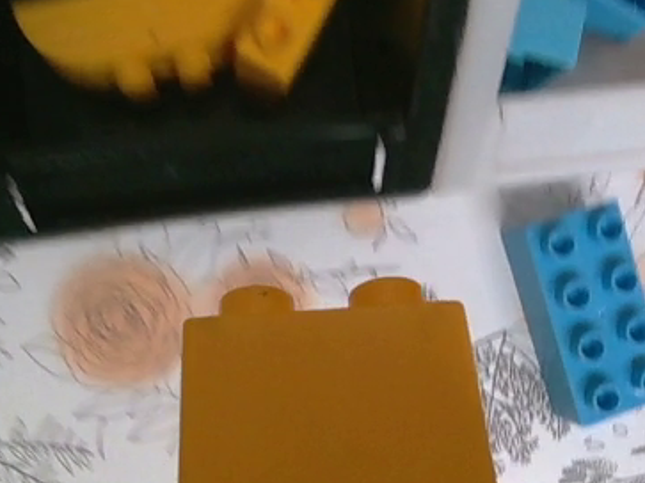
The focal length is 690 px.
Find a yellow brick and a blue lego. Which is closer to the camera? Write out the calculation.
Yellow brick: pixel (276, 41), depth: about 17.2 cm
Blue lego: pixel (573, 263), depth: about 20.7 cm
Comparison: 17.2 < 20.7
Closer to the camera: yellow brick
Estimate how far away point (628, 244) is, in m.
0.210
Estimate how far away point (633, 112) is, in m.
0.185
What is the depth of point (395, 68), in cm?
17.2
